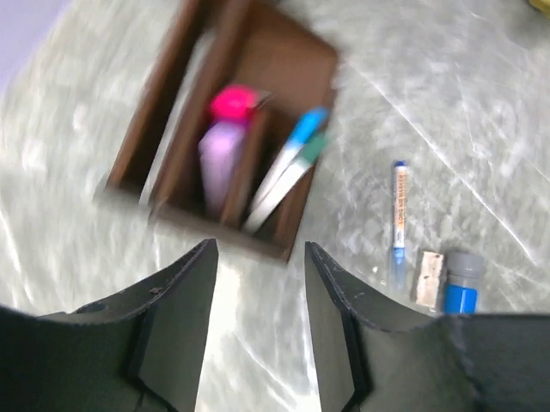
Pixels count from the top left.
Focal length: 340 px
Measured from the camera, the closer of the spot at pixel 342,379 and the spot at pixel 69,367 is the spot at pixel 69,367.
Measured from the camera, the closer of the spot at pixel 107,315 and the spot at pixel 426,229 is the spot at pixel 107,315.
Measured from the camera, the closer of the spot at pixel 149,240 and the spot at pixel 116,393 is the spot at pixel 116,393.
Seen from the camera, the spot at pixel 96,66 lies at a depth of 37.6 cm.
The vector from the spot at pixel 116,393 to the spot at pixel 69,367 has a length of 1.7 cm.
The spot at pixel 149,240 and the spot at pixel 342,379 sit about 31.1 cm from each other.
